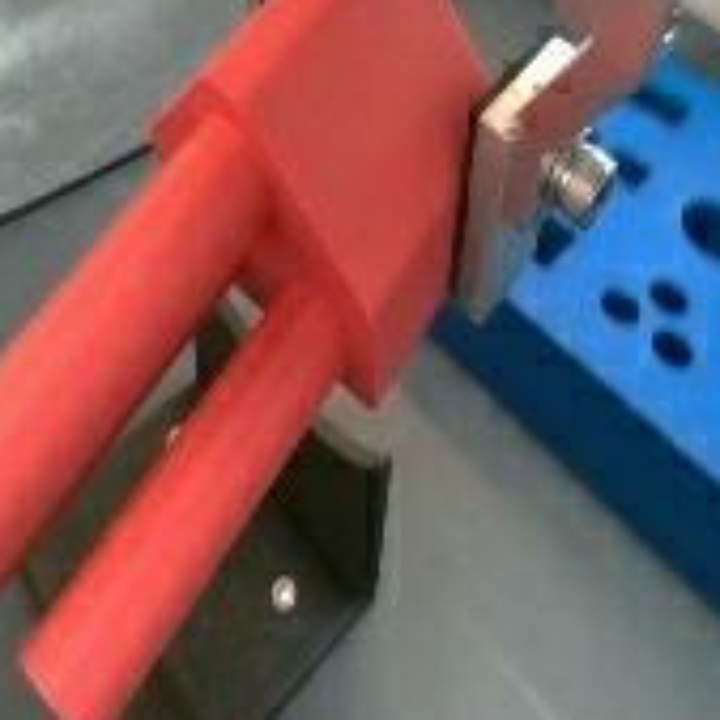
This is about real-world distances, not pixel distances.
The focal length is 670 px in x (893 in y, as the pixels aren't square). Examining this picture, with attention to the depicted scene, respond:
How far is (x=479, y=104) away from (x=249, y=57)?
0.133 ft

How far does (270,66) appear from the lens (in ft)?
0.330

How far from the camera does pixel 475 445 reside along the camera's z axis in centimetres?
32.8

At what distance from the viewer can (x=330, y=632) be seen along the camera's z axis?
0.268 m

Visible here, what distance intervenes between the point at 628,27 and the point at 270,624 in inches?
8.71

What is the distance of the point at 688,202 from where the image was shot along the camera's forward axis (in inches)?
14.17

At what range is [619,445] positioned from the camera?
295mm

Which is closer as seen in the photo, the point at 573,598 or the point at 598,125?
the point at 573,598

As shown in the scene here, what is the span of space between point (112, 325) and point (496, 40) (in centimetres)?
51.2

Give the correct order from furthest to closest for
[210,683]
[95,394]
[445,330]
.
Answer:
[445,330] → [210,683] → [95,394]

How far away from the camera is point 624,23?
0.305ft

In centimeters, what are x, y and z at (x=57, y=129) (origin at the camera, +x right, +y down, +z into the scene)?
(-18.6, -10.6, 39.9)

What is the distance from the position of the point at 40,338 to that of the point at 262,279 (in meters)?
0.044

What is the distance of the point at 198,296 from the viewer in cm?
10.3

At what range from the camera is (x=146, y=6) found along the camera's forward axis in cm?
43.2

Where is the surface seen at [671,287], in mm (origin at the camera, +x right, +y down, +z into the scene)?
(152, -27, 325)

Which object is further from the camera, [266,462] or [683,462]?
[683,462]

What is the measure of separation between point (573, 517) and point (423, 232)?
224mm

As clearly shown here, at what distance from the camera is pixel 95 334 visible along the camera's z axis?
0.095m

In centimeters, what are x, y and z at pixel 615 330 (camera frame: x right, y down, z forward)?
(11.7, -1.1, 30.5)

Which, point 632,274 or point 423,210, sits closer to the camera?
point 423,210

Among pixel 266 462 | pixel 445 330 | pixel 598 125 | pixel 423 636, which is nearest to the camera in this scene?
pixel 266 462

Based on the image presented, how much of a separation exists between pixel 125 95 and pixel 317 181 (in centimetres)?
36.7
